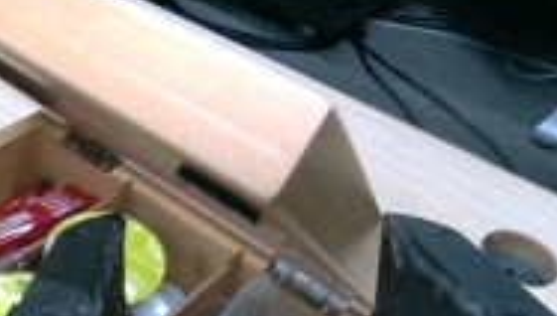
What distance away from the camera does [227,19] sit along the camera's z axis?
1957 millimetres

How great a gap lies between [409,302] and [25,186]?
309mm

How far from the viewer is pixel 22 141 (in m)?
0.334

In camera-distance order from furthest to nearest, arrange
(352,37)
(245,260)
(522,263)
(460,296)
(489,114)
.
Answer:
(352,37) > (489,114) > (522,263) > (245,260) > (460,296)

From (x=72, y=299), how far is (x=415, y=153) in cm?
46.0

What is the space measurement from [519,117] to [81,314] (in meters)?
1.876

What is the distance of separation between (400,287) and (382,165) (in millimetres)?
408

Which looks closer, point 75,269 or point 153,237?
point 75,269

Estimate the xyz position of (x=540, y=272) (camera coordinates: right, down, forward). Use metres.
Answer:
(0.168, 0.076, 0.438)

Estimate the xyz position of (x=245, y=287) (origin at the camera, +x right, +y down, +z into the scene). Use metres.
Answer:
(-0.014, 0.055, 0.272)

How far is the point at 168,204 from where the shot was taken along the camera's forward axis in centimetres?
30.8

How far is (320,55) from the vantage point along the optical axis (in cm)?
191.1

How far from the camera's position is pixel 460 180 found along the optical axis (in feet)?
1.621

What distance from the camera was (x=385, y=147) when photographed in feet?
1.675

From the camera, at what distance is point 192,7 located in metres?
1.960

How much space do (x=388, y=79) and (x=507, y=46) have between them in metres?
0.490

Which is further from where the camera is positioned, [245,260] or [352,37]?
[352,37]

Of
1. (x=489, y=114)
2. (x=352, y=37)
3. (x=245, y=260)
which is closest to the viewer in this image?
(x=245, y=260)

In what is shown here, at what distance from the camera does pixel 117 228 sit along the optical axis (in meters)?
0.091

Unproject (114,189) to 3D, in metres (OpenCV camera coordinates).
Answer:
(-0.084, 0.016, 0.325)

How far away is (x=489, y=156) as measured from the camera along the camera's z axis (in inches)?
65.05

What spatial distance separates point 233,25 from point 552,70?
36.46 inches

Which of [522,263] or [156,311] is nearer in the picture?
[156,311]
